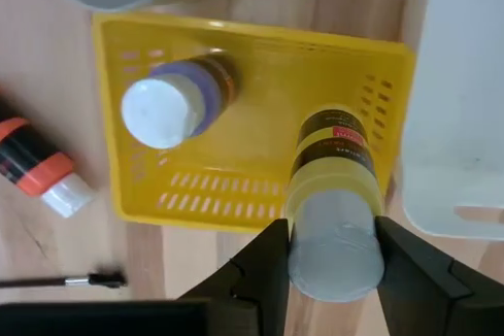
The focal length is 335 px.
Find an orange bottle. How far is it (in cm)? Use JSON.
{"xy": [23, 154], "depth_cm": 21.1}
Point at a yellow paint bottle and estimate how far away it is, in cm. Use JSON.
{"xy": [332, 159], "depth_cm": 11.5}
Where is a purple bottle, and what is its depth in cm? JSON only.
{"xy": [172, 96], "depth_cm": 12.3}
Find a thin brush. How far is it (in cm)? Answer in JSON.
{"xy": [48, 282], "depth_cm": 28.8}
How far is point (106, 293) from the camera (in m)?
0.294
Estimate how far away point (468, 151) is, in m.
0.235
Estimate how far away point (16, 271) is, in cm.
28.5
